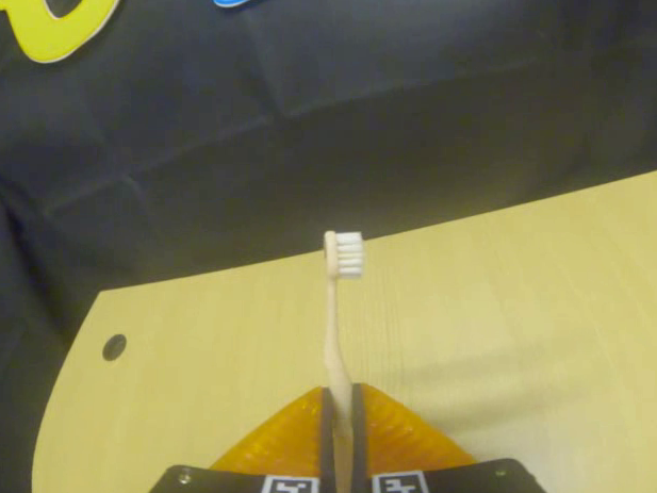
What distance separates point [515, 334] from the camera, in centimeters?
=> 23.3 centimeters
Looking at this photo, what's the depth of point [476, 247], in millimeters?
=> 323 millimeters
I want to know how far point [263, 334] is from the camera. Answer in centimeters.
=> 31.4 centimeters
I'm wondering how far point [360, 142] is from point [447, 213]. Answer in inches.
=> 5.8 inches
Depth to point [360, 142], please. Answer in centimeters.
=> 40.2 centimeters
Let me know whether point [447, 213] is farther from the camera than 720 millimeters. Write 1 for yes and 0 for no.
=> 0
